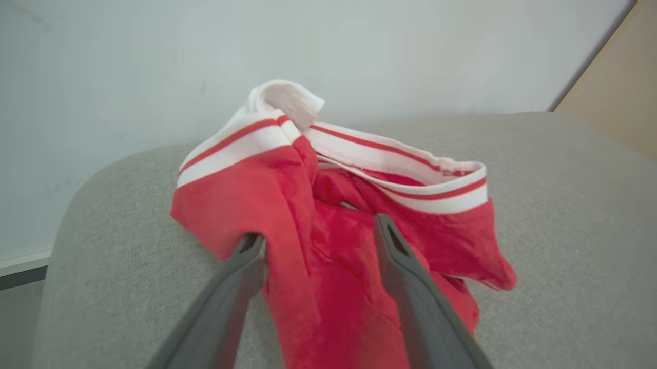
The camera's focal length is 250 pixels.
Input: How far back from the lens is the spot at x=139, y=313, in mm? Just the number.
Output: 144
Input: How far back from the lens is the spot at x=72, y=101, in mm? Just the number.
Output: 290
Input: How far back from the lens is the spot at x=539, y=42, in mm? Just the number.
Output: 510
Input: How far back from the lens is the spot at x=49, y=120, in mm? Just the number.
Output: 292
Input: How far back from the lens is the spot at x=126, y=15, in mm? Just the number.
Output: 258
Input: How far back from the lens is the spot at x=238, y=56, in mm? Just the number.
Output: 332
